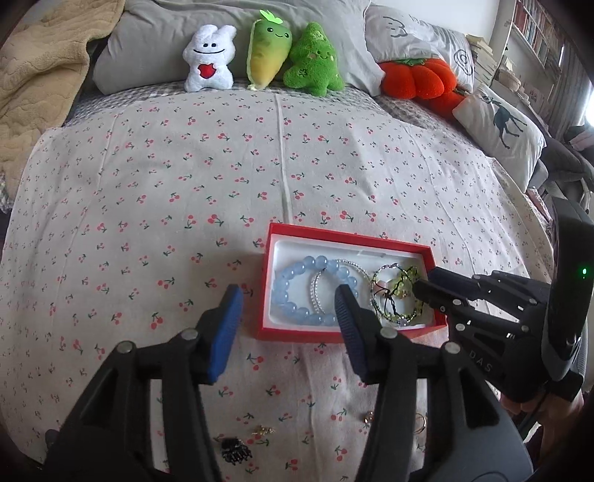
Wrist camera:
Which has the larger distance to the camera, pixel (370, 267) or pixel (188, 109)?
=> Pixel (188, 109) is deeper.
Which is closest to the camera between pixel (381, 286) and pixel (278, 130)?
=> Closer: pixel (381, 286)
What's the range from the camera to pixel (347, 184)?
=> That's 319 millimetres.
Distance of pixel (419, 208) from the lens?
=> 330 millimetres or so.
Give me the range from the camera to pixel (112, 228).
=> Roughly 220 millimetres.
